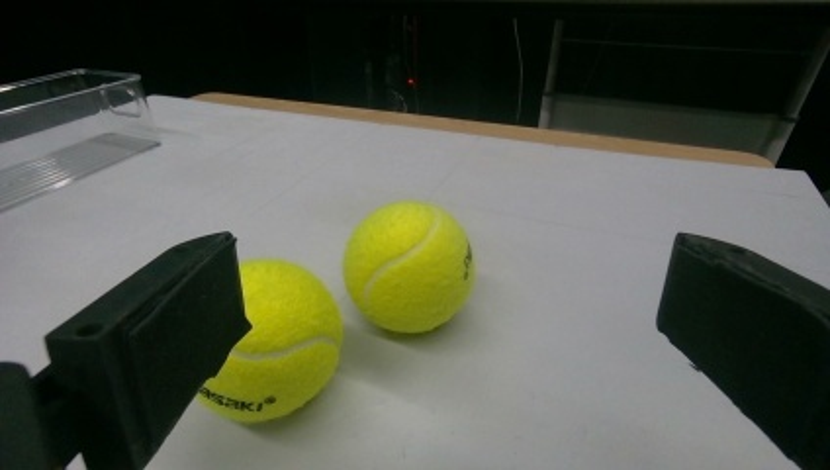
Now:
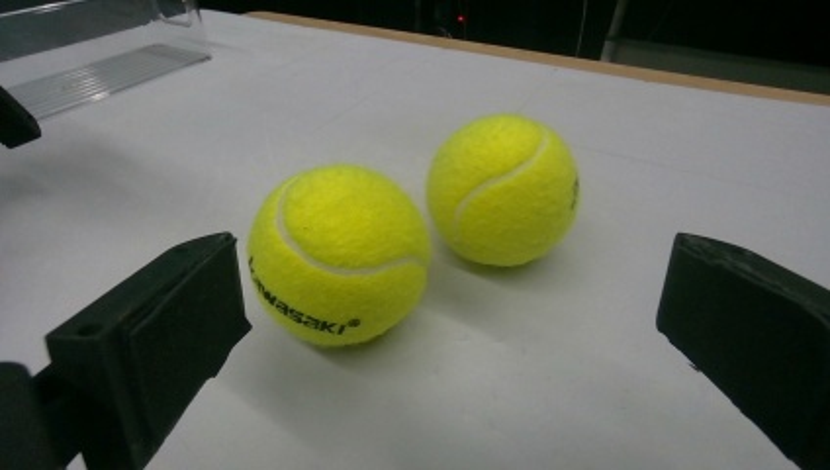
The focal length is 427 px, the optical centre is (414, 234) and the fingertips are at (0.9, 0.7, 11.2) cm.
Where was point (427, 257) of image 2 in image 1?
[339, 334]
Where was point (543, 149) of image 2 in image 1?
[434, 232]
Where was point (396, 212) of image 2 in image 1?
[303, 300]
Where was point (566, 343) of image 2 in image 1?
[469, 399]
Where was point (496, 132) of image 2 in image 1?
[394, 219]
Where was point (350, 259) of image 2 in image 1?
[261, 345]
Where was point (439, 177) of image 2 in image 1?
[350, 259]
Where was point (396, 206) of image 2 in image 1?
[304, 294]
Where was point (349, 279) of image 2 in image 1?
[261, 362]
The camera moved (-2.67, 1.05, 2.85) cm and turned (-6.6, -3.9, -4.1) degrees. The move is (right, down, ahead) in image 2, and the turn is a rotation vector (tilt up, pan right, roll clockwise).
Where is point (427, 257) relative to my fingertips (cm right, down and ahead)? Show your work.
Same point in image 1: (339, 334)
Lens distortion: small
Without the rotation = (339, 334) rotated by (6.6, 3.9, 4.1) degrees = (365, 278)
Shift in x = 365 − 427 = -62 px
Pixels from centre = 365 − 414 = -49 px
Depth = (focal length × move right − pixels from centre × move ahead) / shift = (427 × (-2.67) − (-49) × 2.85) / (-62) = (-1140.09 − (-139.65)) / (-62) = -1000.44 / (-62) = 16.1 cm
Right of the camera = (x − centre x) × depth / focal length = (427 − 414) × 16.1 / 427 = 0.5 cm
Down from the camera = (y − centre y) × depth / focal length = (257 − 234) × 16.1 / 427 = 0.9 cm
From the fingertips = (right, down, depth) − fingertips = (0.5, 0.9, 16.1) − (0.9, 0.7, 11.2) = (-0.4, 0.2, 4.9) cm
Between the fingers? no
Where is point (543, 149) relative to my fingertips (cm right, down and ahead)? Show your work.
Same point in image 1: (434, 232)
Lens distortion: small
Without the rotation = (434, 232) rotated by (6.6, 3.9, 4.1) degrees = (465, 185)
Shift in x = 465 − 543 = -78 px
Pixels from centre = 465 − 414 = 51 px
Depth = (focal length × move right − pixels from centre × move ahead) / shift = (427 × (-2.67) − 51 × 2.85) / (-78) = (-1140.09 − 145.35) / (-78) = -1285.44 / (-78) = 16.5 cm
Right of the camera = (x − centre x) × depth / focal length = (543 − 414) × 16.5 / 427 = 5.0 cm
Down from the camera = (y − centre y) × depth / focal length = (149 − 234) × 16.5 / 427 = -3.3 cm
From the fingertips = (right, down, depth) − fingertips = (5.0, -3.3, 16.5) − (0.9, 0.7, 11.2) = (4.1, -4.0, 5.3) cm
Between the fingers? no
